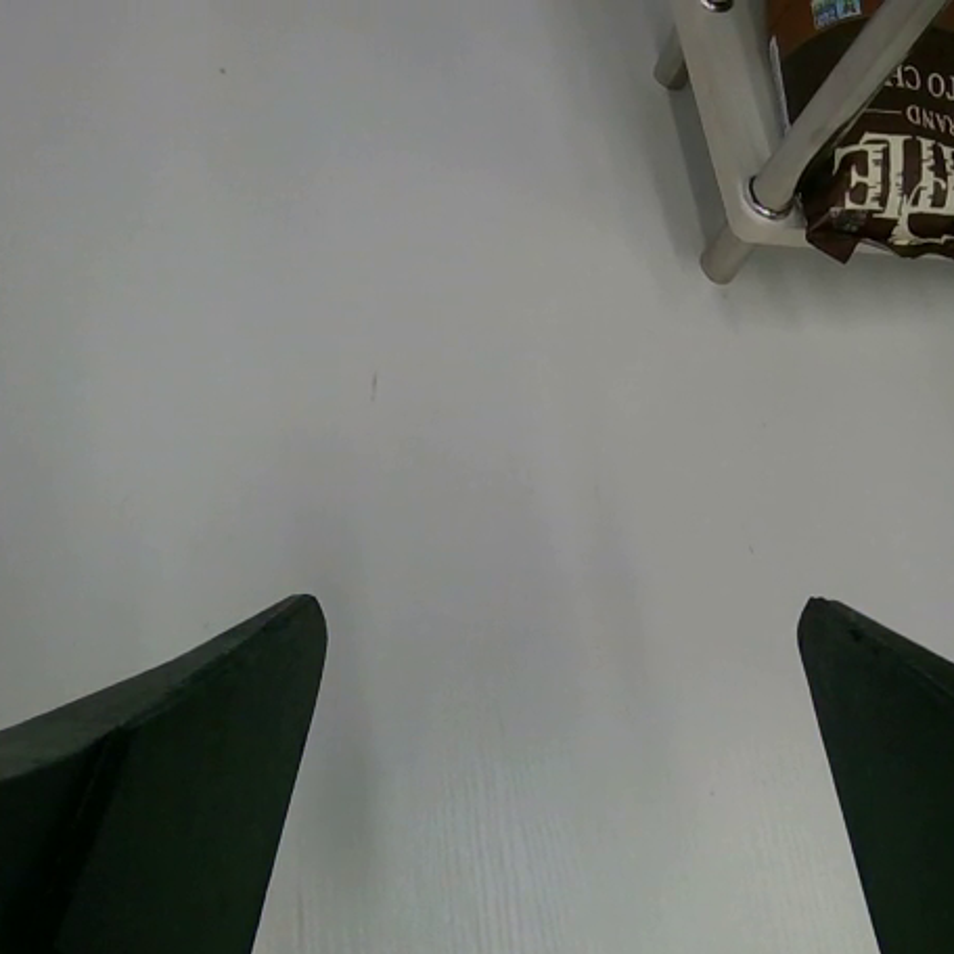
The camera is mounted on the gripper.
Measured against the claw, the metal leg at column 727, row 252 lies right.
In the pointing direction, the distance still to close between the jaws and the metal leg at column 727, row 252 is 355 millimeters.
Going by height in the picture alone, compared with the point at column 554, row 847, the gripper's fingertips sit higher.
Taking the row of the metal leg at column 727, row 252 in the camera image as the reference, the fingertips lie below it.
